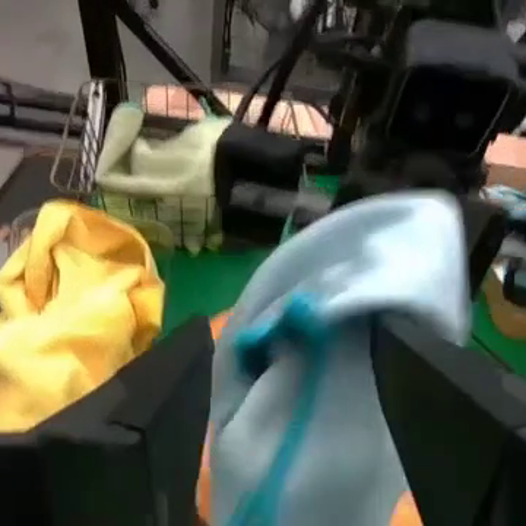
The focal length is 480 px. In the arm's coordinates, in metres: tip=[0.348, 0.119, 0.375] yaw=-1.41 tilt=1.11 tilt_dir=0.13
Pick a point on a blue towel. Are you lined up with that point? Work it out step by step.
Blue towel: at (306, 465)
Spot straight below the gripper: (281, 383)
Gap right in the picture ~ 0.008 m
Gap up in the picture ~ -0.014 m
Picture right, in the arm's axes = (cos(yaw), sin(yaw)) = (cos(-1.41), sin(-1.41)) = (0.160, -0.987)
Picture up, in the arm's axes = (-sin(yaw), cos(yaw)) = (0.987, 0.160)
Move = gap right * picture right + gap up * picture up = 0.008 * (0.160, -0.987) + (-0.014) * (0.987, 0.160) = (-0.013, -0.010) m
Target = tip + move = (0.348, 0.119) + (-0.013, -0.010) = (0.335, 0.109) m
Length of the move = sqrt((-0.013)**2 + (-0.010)**2) = 0.016 m
Lined up (within 0.02 m)? 0.016 < 0.02, so yes
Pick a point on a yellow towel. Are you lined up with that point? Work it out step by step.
Yellow towel: at (78, 285)
Spot straight below the gripper: (281, 383)
Gap right in the picture ~ -0.146 m
Gap up in the picture ~ 0.212 m
Picture right, in the arm's axes = (cos(yaw), sin(yaw)) = (cos(-1.41), sin(-1.41)) = (0.160, -0.987)
Picture up, in the arm's axes = (-sin(yaw), cos(yaw)) = (0.987, 0.160)
Move = gap right * picture right + gap up * picture up = -0.146 * (0.160, -0.987) + 0.212 * (0.987, 0.160) = (0.186, 0.178) m
Target = tip + move = (0.348, 0.119) + (0.186, 0.178) = (0.534, 0.297) m
Length of the move = sqrt(0.186**2 + 0.178**2) = 0.257 m
Lined up (within 0.02 m)? 0.257 >= 0.02, so no
